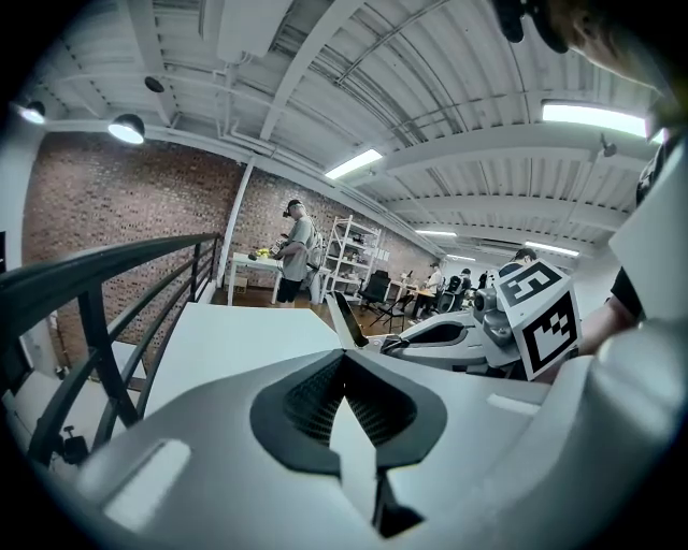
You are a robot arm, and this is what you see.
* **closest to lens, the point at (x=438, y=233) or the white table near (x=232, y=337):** white table near (x=232, y=337)
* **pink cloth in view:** no
